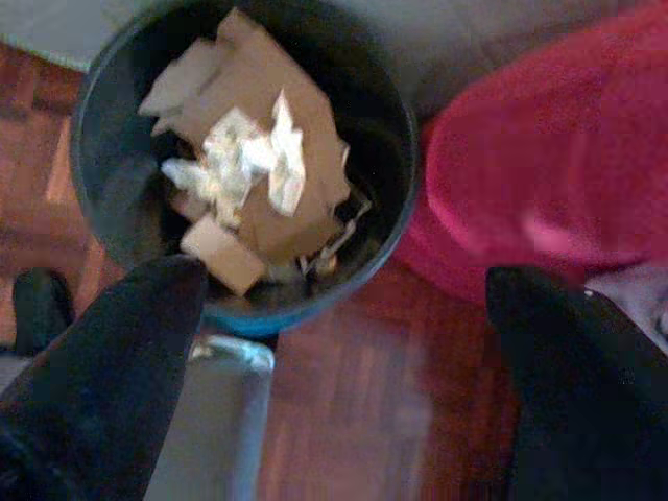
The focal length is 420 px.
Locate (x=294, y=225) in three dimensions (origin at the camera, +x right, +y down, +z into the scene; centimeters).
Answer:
(-4.2, -2.0, 44.6)

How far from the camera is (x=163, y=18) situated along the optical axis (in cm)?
36.4

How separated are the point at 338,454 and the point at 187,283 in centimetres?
61.4

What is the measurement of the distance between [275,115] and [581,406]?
1.336 ft

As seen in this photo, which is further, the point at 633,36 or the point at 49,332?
the point at 49,332

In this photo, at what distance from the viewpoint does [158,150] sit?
1.490ft

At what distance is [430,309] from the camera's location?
2.087 feet

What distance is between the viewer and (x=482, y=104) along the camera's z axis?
0.914 feet

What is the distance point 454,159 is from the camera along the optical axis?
317 millimetres

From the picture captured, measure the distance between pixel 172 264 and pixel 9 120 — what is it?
0.685 meters

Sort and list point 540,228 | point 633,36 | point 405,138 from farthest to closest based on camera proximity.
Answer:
point 405,138
point 540,228
point 633,36

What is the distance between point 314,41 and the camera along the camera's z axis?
0.390 meters

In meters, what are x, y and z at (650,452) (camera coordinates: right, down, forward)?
(0.045, 0.029, 0.060)

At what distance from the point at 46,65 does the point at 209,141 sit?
1.118 feet

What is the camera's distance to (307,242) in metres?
0.449

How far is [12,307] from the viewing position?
1.907 feet

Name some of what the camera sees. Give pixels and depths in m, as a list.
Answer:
- bin [95, 147]: 0.356 m

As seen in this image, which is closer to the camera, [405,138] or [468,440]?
[405,138]
